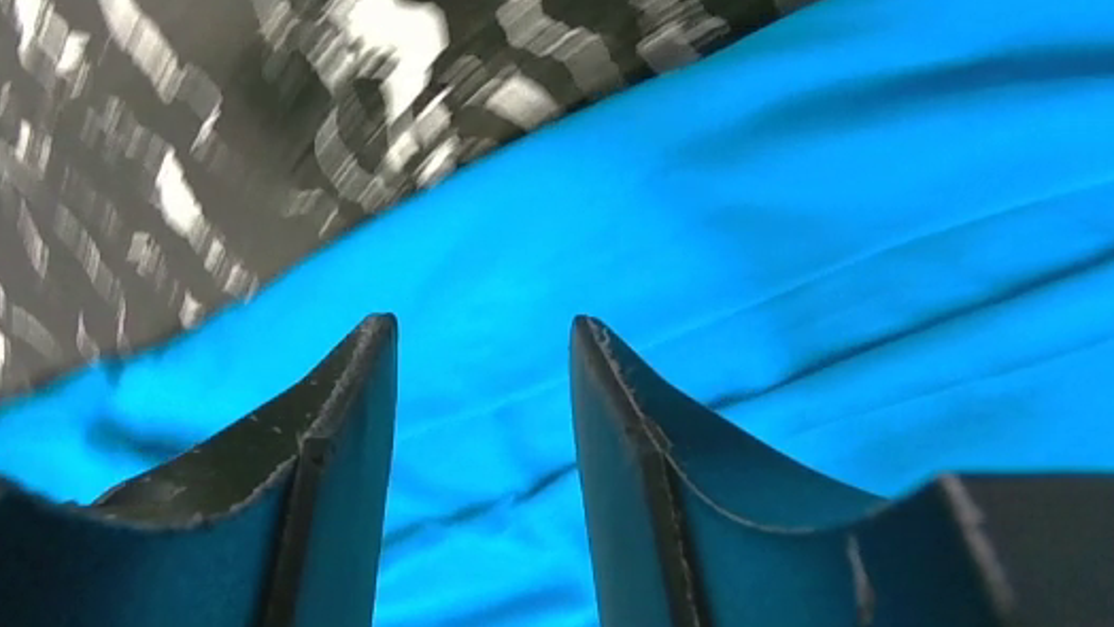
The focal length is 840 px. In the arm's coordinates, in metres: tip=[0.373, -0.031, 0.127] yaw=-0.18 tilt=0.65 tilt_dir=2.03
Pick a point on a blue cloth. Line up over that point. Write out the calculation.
Blue cloth: at (825, 234)
Spot straight below the gripper: (642, 167)
Error right in the image ≈ 0.051 m
Error up in the image ≈ -0.014 m
Image right, in the arm's axes = (cos(yaw), sin(yaw)) = (cos(-0.18), sin(-0.18)) = (0.984, -0.179)
Image up, in the arm's axes = (-sin(yaw), cos(yaw)) = (0.179, 0.984)
Move = error right × image right + error up × image up = 0.051 × (0.984, -0.179) + (-0.014) × (0.179, 0.984) = (0.048, -0.023) m
New position = tip + move = (0.373, -0.031) + (0.048, -0.023) = (0.421, -0.054) m
Length of the move = √(0.048² + (-0.023)²) = 0.053 m
Lined up before moving (within 0.02 m)? 0.053 ≥ 0.02, so no
